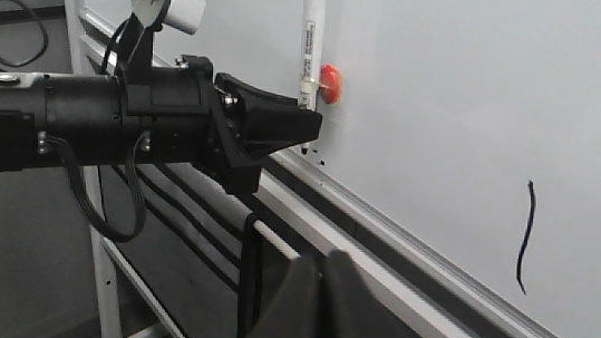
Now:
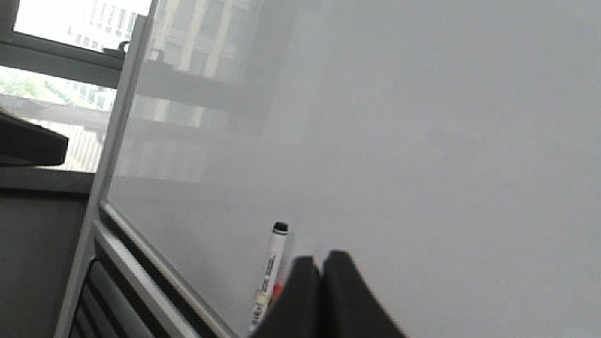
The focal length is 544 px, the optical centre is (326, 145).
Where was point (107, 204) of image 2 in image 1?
[87, 13]
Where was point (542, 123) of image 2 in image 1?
out of view
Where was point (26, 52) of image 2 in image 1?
out of view
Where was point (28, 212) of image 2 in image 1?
[6, 39]
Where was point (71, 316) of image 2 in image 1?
hidden
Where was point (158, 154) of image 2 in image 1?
out of view
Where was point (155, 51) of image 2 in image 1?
out of view
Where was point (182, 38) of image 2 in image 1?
out of view
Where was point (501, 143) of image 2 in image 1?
out of view
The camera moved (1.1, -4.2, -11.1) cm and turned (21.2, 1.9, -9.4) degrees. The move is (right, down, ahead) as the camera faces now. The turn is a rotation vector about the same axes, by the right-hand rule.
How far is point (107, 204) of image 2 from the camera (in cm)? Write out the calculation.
In image 1: (87, 13)
Lens distortion: small
Corrected for the turn = (87, 13) rotated by (-21.2, -1.9, 9.4) degrees = (81, 178)
Parallax in x = 81 − 107 = -26 px
Pixels from centre = 81 − 326 = -245 px
Depth = (focal length × move right − pixels from centre × move ahead) ÷ parallax = (544 × 1.1 − (-245) × (-11.1)) ÷ (-26) = (598.4 − 2719.5) ÷ (-26) = -2121.1 ÷ (-26) = 81.6 cm
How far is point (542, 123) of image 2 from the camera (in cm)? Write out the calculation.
In image 1: out of view, so can't triangulate
Depth by eye ≈ 34.9 cm
